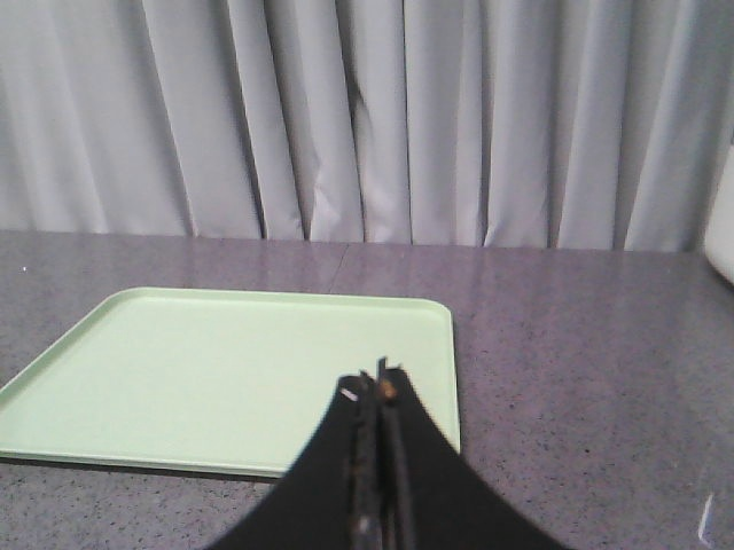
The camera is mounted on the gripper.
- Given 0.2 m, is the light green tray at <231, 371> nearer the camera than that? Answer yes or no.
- No
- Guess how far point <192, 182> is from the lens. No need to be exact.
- I'd say 82 cm.
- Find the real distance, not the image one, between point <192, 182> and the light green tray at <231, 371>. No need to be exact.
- They're about 40 cm apart.
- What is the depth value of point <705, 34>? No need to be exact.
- Somewhere near 65 cm.
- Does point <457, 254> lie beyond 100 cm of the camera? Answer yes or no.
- No
